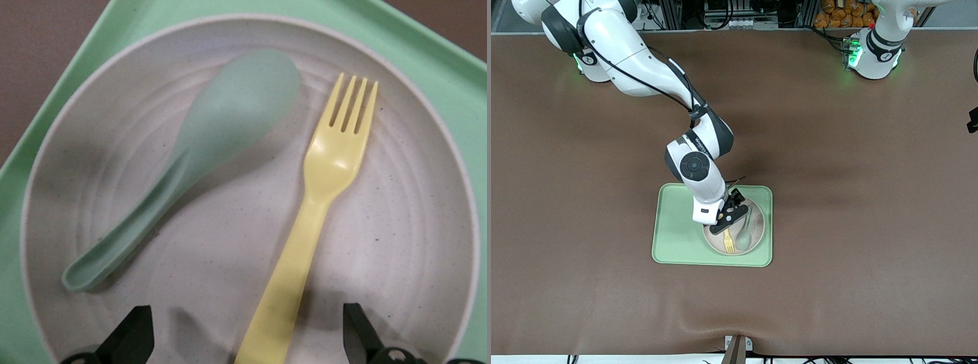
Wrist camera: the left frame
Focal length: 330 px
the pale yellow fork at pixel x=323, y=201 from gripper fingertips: 0.068 metres
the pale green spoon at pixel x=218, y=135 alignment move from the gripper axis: Left 0.012 metres, then up 0.088 metres
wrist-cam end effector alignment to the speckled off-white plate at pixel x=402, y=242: Right 0.074 metres, then up 0.037 metres
